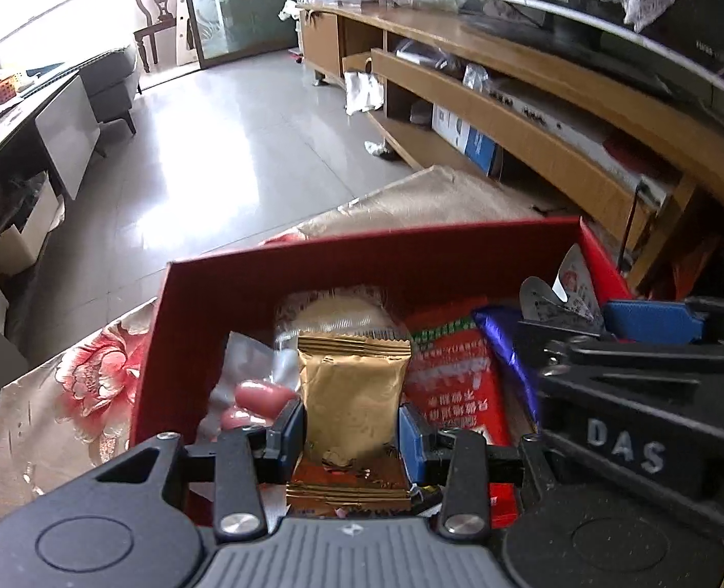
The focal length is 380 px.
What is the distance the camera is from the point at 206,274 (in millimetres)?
218

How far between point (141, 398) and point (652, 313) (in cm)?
23.1

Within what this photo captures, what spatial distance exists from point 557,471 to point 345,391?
8.8 centimetres

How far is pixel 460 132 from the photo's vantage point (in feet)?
2.309

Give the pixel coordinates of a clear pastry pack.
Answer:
(338, 314)

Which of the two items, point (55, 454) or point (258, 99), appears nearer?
point (55, 454)

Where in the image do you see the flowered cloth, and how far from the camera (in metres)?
(87, 376), 0.236 metres

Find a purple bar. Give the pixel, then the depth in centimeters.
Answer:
(503, 335), 18.8 centimeters

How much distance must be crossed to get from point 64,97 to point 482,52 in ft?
3.709

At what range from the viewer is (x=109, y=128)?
139.7 centimetres

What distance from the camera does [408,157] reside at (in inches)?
28.90

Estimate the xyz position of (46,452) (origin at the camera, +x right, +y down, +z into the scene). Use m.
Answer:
(-0.234, 0.112, 0.192)

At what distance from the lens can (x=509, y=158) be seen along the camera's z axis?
2.024ft

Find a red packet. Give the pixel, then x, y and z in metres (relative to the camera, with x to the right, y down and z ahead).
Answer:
(451, 376), at (0.049, 0.045, 0.202)

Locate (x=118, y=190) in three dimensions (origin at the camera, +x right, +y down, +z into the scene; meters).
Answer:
(-0.746, -0.337, 0.980)

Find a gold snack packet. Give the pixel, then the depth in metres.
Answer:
[354,396], 0.145 metres

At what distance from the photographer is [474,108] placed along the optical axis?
512mm

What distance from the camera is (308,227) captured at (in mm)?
331

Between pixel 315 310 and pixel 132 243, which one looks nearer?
pixel 315 310

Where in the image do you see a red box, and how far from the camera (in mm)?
(297,278), 228 mm

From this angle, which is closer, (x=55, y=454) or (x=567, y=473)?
(x=567, y=473)

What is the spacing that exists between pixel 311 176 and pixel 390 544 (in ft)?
3.120

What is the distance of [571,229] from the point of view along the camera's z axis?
8.99 inches
